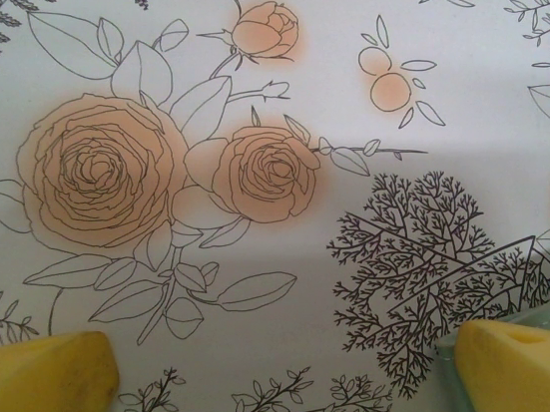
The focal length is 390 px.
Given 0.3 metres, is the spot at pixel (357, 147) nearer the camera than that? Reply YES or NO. YES.
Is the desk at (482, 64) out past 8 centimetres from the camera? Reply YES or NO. YES.
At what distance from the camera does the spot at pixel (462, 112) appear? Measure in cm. 11.2
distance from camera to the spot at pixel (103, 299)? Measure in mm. 95
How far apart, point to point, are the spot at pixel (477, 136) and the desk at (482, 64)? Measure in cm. 2.3
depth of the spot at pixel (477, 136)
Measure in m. 0.112
